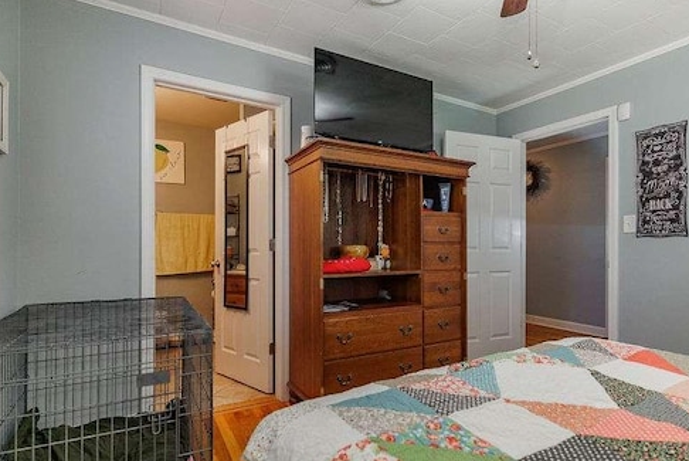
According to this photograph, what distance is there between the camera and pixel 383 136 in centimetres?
287

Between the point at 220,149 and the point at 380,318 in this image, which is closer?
the point at 380,318

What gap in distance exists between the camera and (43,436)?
2000 millimetres

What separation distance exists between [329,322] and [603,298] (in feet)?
12.9

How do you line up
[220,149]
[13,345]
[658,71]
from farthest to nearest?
1. [220,149]
2. [658,71]
3. [13,345]

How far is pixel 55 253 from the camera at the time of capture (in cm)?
234

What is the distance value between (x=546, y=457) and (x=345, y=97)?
240cm

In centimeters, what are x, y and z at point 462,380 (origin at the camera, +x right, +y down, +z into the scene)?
(36, 46, 120)

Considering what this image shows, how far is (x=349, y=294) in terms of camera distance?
9.85 feet

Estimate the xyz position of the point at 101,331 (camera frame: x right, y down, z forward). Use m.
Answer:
(-0.99, 0.42, 1.72)

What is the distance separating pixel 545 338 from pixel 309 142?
3746mm

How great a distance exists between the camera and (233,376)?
10.9ft

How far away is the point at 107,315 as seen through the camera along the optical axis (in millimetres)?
2084

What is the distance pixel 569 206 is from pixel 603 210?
18.2 inches

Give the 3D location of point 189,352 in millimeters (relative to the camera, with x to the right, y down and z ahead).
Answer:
(-689, 549, 1850)

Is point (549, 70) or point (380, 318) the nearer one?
point (380, 318)

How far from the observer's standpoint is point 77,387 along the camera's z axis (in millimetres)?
2271

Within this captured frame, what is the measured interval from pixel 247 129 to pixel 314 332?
5.69 ft

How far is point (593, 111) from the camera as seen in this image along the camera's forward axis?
10.5 ft

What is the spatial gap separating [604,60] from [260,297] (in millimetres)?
3105

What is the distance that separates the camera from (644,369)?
1273 mm

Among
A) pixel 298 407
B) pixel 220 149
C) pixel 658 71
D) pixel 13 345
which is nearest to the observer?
pixel 298 407

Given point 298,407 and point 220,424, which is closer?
point 298,407
